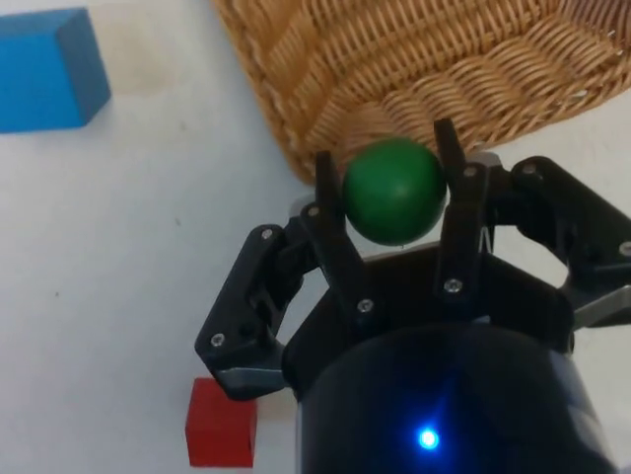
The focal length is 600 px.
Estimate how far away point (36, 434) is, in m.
0.533
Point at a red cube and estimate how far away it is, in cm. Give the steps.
Location: (220, 424)
Endpoints: (186, 422), (255, 424)
Apparent size = sqrt((255 - 186)^2 + (424 - 422)^2) = 69 px
True size: about 5.2 cm
Depth = focal length * true size / apparent size = 600 * 5.2 / 69 = 45.2 cm
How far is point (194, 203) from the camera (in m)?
0.401
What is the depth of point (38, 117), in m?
0.315
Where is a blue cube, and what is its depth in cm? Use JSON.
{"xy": [53, 78], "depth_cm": 30.4}
